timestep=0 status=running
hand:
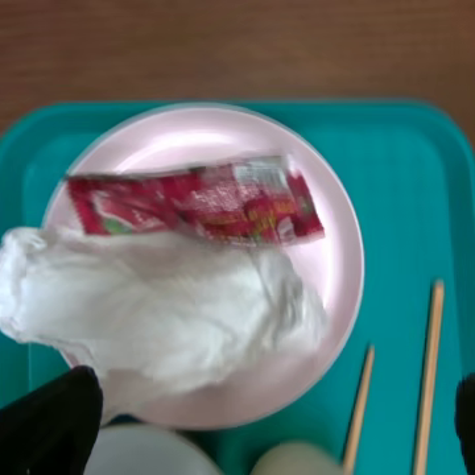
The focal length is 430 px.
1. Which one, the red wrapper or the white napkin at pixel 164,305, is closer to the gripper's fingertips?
white napkin
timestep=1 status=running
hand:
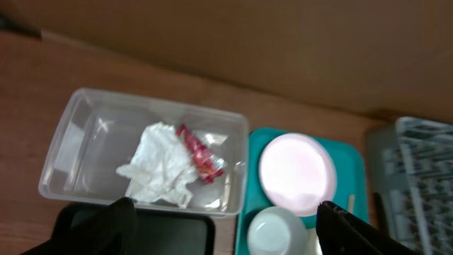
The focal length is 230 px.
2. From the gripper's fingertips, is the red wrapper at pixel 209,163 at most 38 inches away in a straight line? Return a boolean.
True
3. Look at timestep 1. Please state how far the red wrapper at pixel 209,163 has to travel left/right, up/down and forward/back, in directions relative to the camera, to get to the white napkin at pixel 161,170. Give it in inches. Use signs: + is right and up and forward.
-3.7, -0.4, -1.0
